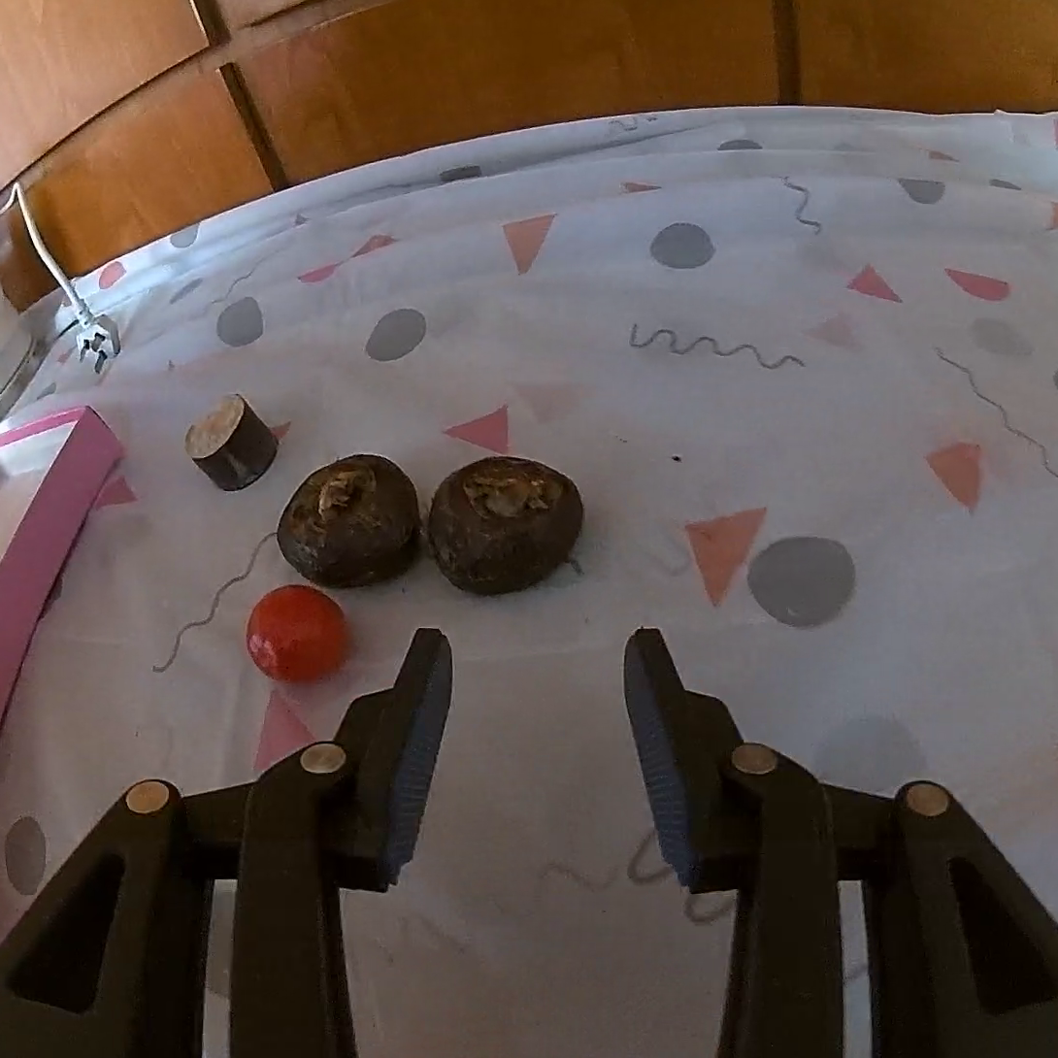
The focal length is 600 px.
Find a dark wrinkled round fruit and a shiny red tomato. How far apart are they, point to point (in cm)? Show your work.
Dark wrinkled round fruit: pixel (503, 524), depth ≈ 16.0 cm
Shiny red tomato: pixel (298, 638), depth ≈ 14.6 cm
Gap across the image ≈ 6.2 cm
Depth gap = 16.0 - 14.6 = 1.4 cm
Straight-line distance = √(gap across the image² + depth gap²) = √(6.2² + 1.4²) = 6.4 cm
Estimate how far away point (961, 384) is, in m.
0.181
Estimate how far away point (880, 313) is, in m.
0.212
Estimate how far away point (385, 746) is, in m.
0.079
